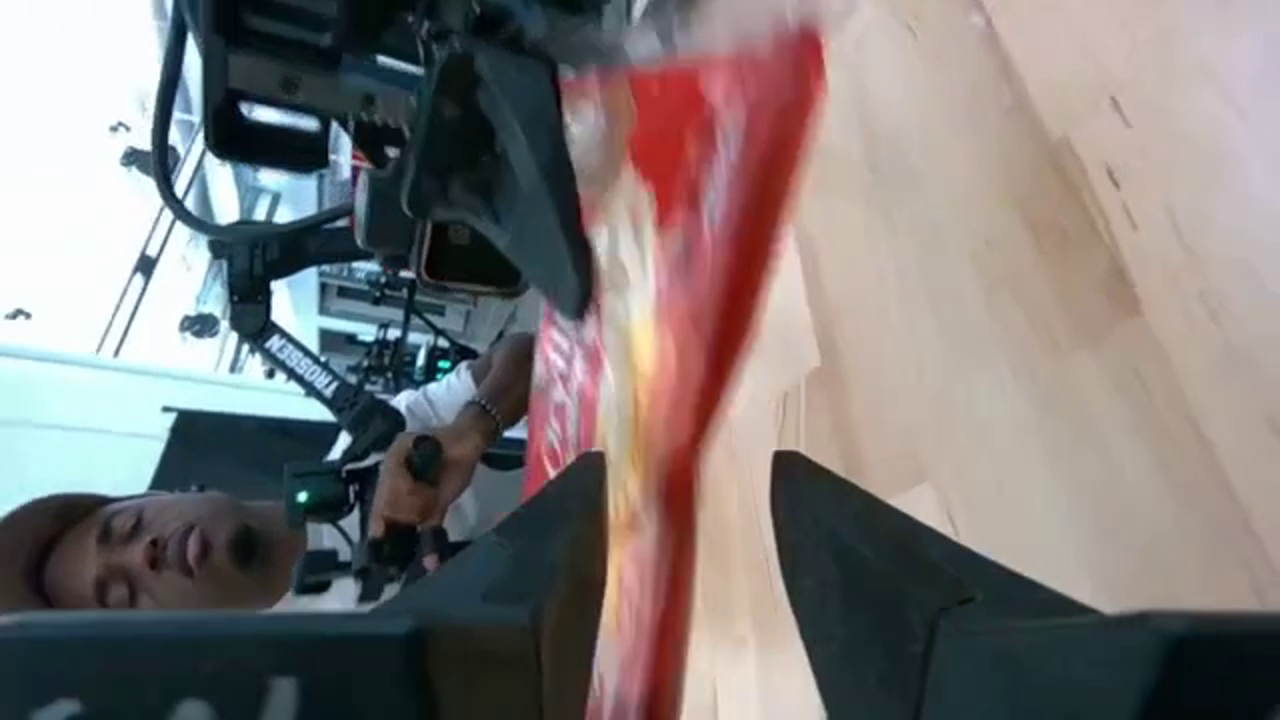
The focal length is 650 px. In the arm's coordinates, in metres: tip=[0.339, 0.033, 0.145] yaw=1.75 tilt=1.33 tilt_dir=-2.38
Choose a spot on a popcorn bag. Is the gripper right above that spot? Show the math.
Popcorn bag: at (687, 203)
Going straight down, the gripper lands at: (1229, 572)
Gap right in the image ≈ 0.015 m (measured parallel to the ground, though from here the point appears left of the landing spot)
Gap up in the image ≈ 0.047 m
Image right, in the arm's axes = (cos(yaw), sin(yaw)) = (cos(1.75), sin(1.75)) = (-0.178, 0.984)
Image up, in the arm's axes = (-sin(yaw), cos(yaw)) = (-0.984, -0.178)
Move = gap right × image right + gap up × image up = 0.015 × (-0.178, 0.984) + 0.047 × (-0.984, -0.178) = (-0.049, 0.006) m
New position = tip + move = (0.339, 0.033) + (-0.049, 0.006) = (0.290, 0.039) m
Distance to move = √((-0.049)² + 0.006²) = 0.049 m
Lined up (within 0.02 m)? 0.049 ≥ 0.02, so no
